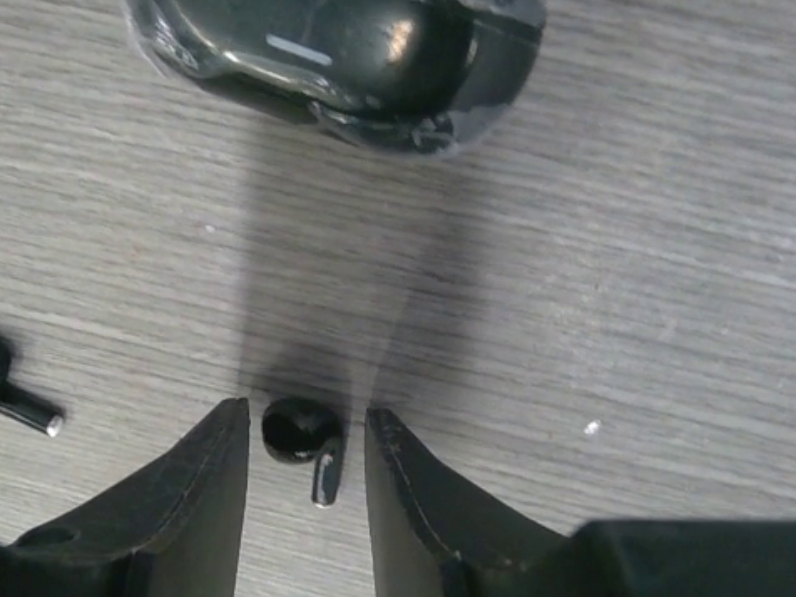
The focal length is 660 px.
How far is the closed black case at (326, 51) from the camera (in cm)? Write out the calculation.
True size ≈ 6.2 cm
Edge pixels: (141, 51), (539, 51)
Size in pixels = 539 - 141 = 398 px
Depth = focal length · true size / size in pixels = 660 · 6.2 / 398 = 10.3 cm
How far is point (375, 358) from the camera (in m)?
0.145
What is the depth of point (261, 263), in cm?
13.9
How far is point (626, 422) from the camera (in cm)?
14.2
